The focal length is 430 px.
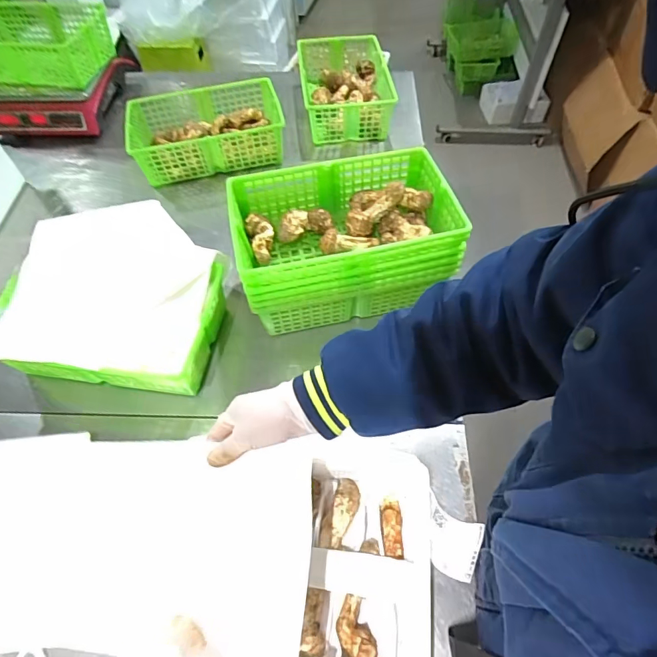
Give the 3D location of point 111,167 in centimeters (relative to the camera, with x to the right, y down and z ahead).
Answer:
(-50.8, -37.7, 100.0)

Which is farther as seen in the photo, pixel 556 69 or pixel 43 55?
pixel 556 69

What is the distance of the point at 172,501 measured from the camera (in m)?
0.471

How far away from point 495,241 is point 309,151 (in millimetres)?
1559

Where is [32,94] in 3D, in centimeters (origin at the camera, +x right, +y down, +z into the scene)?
(-66.3, -52.4, 95.8)

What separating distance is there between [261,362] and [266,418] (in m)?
0.317

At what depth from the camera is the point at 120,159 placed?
39.78 inches

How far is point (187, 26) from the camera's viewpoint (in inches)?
86.75

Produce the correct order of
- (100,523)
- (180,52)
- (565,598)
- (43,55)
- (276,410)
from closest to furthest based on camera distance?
(565,598)
(276,410)
(100,523)
(43,55)
(180,52)

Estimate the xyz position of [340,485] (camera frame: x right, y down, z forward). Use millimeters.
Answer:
(14, 192, 522)

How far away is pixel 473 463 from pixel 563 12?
6.240ft

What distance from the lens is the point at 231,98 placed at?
1010mm

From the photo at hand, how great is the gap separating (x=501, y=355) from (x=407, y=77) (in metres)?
1.096

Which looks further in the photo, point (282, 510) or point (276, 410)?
point (282, 510)

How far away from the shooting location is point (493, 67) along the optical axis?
2.407 m

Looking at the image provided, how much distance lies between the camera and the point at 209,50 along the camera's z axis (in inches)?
93.11

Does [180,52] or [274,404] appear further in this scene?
[180,52]

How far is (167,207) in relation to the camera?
37.50 inches

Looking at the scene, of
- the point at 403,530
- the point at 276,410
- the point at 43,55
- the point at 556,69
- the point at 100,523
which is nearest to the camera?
the point at 276,410

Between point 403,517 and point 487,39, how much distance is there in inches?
105.65

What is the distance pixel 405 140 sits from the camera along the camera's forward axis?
1.121 meters

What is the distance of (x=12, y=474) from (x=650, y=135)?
2049mm

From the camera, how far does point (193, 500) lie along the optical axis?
1.562 feet
